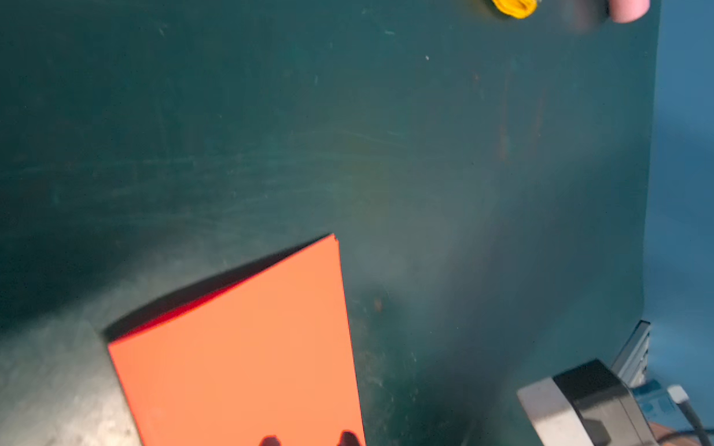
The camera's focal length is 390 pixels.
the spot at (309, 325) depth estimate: 7 inches
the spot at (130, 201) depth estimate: 4 inches
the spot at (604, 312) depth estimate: 18 inches
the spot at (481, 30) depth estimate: 9 inches
